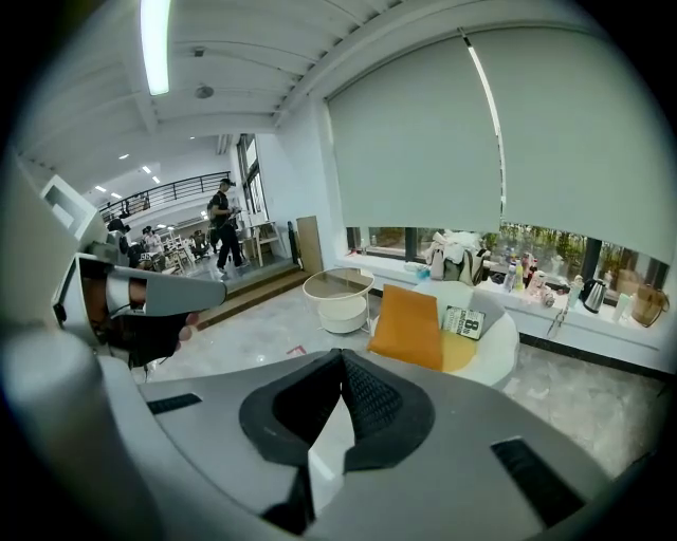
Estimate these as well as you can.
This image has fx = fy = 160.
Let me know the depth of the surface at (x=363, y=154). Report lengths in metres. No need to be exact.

That's 1.5 m.

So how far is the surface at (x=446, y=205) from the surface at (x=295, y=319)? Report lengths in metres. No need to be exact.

Just about 1.8 m.

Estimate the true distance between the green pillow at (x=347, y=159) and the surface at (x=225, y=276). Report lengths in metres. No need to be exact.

I don't see the green pillow anywhere in the frame.

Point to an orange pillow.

(x=412, y=325)

